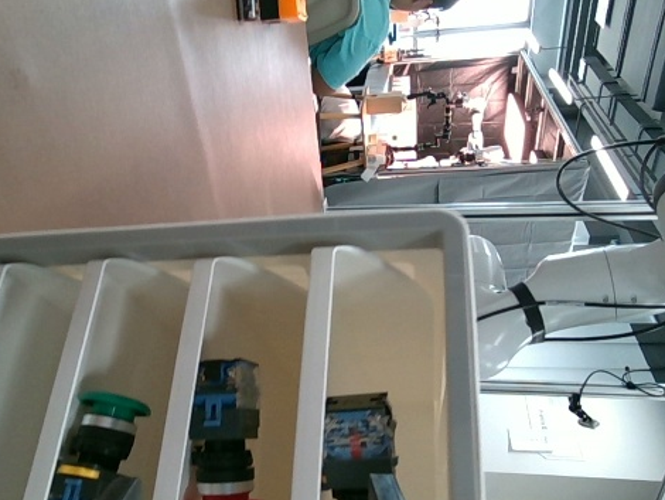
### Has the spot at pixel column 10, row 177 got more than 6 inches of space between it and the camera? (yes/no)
Yes

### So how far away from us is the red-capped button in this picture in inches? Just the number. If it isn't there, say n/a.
9.8

